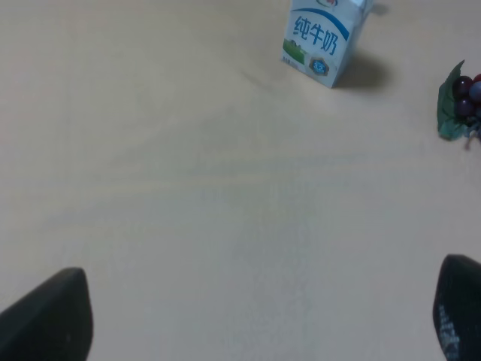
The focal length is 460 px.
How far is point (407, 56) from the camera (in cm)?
50.2
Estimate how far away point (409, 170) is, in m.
0.44
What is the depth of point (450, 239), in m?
0.41
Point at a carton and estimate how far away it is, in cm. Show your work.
Position in the image: (323, 31)
Opposite edges: (289, 19), (354, 45)
Span in pixels = √((354 - 289)² + (45 - 19)²) = 70 px
Real span ≈ 6.7 cm
Depth = focal length · real span / span in pixels = 460 · 6.7 / 70 = 44.0 cm
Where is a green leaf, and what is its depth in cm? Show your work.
Position in the image: (452, 128)
Opposite edges: (450, 73), (452, 139)
Span in pixels = √((452 - 450)² + (139 - 73)²) = 66 px
Real span ≈ 6.3 cm
Depth = focal length · real span / span in pixels = 460 · 6.3 / 66 = 43.9 cm
